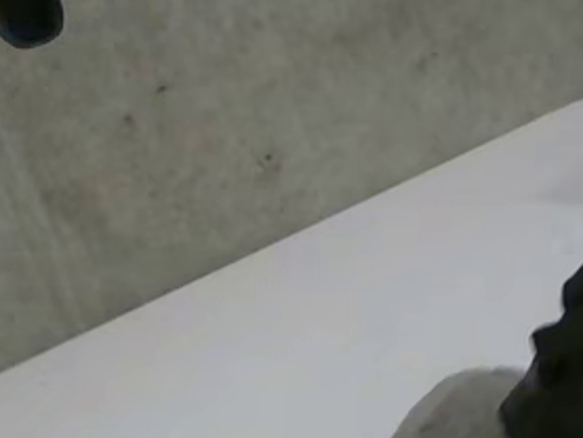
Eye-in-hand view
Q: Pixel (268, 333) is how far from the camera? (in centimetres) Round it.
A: 58
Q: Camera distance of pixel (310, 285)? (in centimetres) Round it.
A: 64
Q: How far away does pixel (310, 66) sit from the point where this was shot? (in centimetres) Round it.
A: 78
